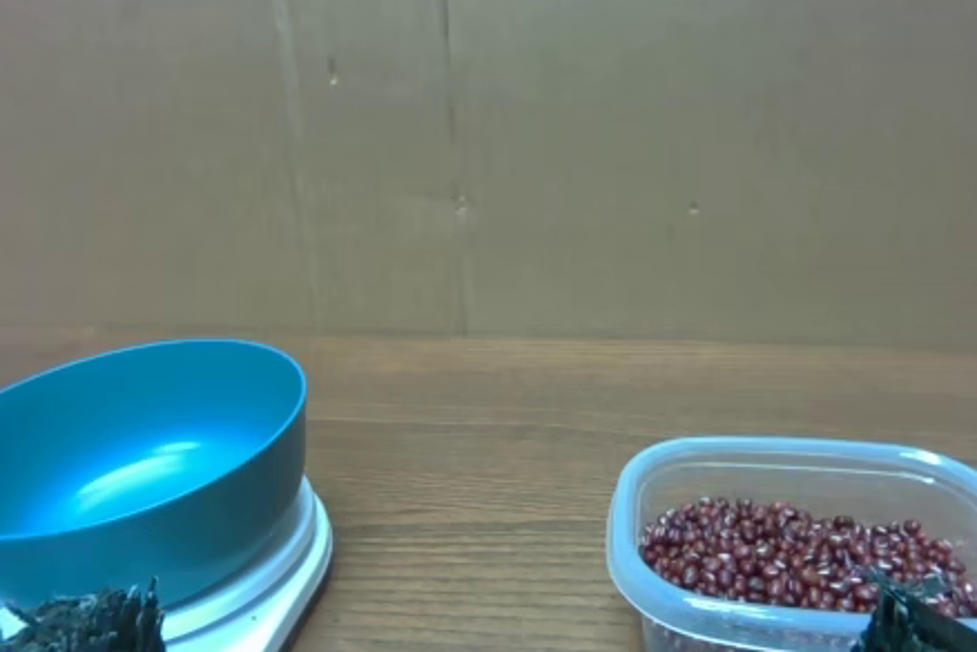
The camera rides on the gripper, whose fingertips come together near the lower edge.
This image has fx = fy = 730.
[request] Which way is the white scale at pixel <226, 633>, left or right of the gripper jaws? Format: JSON
[reply] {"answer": "left"}
[request] In gripper-forward terms, how far away is the white scale at pixel <226, 633> from the tips, in centimetres? Format: JSON
[reply] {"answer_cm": 16.4}
[request] My hand camera: how far up or down to the white scale at pixel <226, 633> from my aim, in centimetres? Format: JSON Use signs: + is down.
[reply] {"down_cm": 16.6}
[request] Could you work out how far sideways the hand needs to shift to line up with the blue bowl at pixel <108, 478>, in centimetres? Format: JSON Positive means right.
[reply] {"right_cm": -22.0}
[request] Measured only along the gripper's pointing direction, how far away from the fingertips is the blue bowl at pixel <108, 478>, in centimetres? Format: JSON
[reply] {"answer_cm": 25.0}
